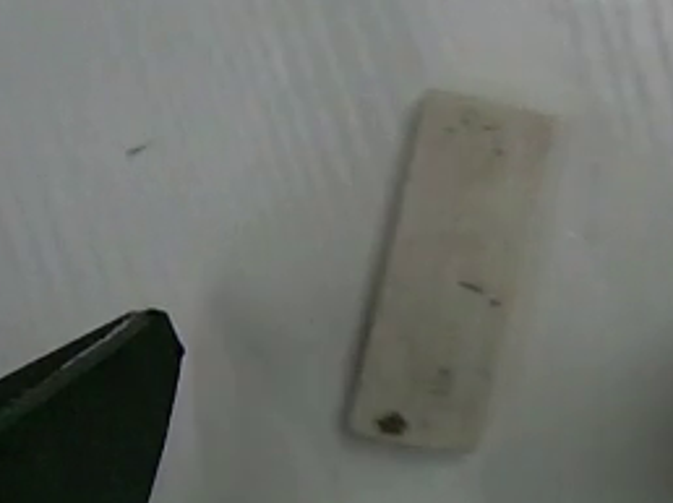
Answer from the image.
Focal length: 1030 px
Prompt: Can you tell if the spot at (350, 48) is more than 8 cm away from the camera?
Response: Yes

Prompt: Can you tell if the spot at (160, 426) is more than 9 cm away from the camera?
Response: Yes

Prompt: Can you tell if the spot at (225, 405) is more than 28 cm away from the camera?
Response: No

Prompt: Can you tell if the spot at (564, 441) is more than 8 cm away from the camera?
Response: Yes

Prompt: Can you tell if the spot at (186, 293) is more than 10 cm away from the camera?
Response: Yes

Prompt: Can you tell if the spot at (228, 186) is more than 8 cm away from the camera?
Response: Yes

